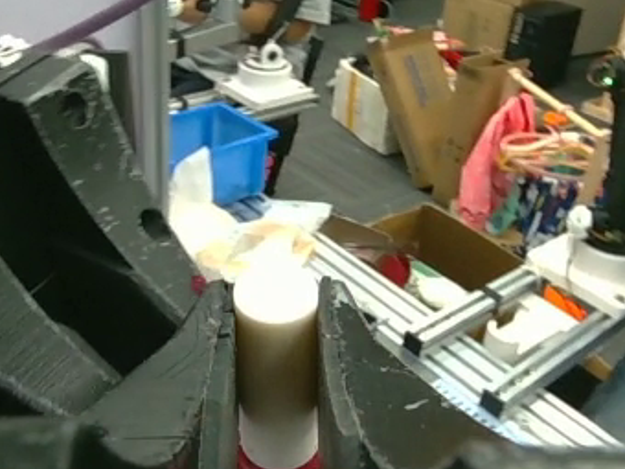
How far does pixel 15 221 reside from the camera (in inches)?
6.23

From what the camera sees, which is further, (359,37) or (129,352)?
(359,37)

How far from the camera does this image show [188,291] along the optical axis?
6.57 inches

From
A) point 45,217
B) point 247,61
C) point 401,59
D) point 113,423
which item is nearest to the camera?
point 113,423

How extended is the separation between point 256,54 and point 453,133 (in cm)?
151.1

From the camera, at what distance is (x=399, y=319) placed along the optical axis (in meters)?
0.967

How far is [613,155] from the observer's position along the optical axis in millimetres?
978

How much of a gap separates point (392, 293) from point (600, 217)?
0.299 m

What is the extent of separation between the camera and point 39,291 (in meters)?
0.168

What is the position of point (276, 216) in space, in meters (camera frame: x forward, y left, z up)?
(1.075, 0.055, 0.028)

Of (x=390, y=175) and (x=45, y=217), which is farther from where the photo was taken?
(x=390, y=175)

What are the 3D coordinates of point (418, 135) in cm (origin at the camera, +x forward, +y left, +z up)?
(290.6, -42.2, 40.1)

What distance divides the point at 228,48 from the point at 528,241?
4.583 feet

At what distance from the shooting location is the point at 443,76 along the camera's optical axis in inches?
118.33

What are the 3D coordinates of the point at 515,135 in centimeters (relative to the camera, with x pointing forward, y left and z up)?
(246.0, -68.6, 33.8)

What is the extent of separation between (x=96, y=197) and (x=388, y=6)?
5.034 meters

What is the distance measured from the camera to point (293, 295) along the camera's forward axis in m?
0.123

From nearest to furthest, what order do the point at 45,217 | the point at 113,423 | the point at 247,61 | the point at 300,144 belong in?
the point at 113,423
the point at 45,217
the point at 247,61
the point at 300,144

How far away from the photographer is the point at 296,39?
60.29 inches

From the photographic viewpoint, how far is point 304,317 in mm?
119

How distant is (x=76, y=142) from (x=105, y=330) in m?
0.050

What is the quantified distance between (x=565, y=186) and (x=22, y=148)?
229.5cm

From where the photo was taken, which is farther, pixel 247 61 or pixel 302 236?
pixel 247 61
